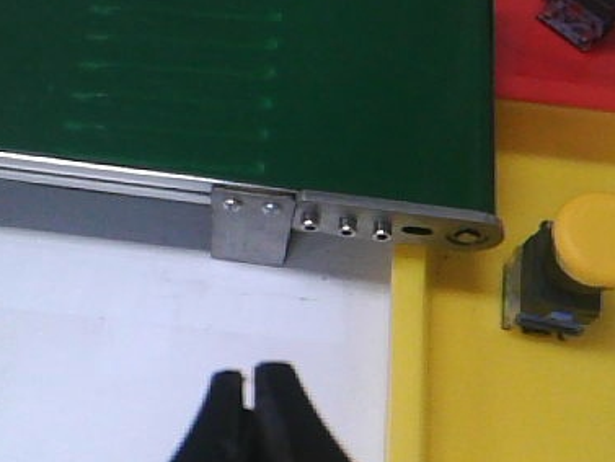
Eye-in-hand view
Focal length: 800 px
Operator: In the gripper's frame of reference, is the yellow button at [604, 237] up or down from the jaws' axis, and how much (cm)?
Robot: Shift 4.3 cm down.
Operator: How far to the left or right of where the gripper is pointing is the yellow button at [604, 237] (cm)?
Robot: I'd say 12.8 cm to the right.
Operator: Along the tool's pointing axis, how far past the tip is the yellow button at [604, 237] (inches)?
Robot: It's 7.0 in.
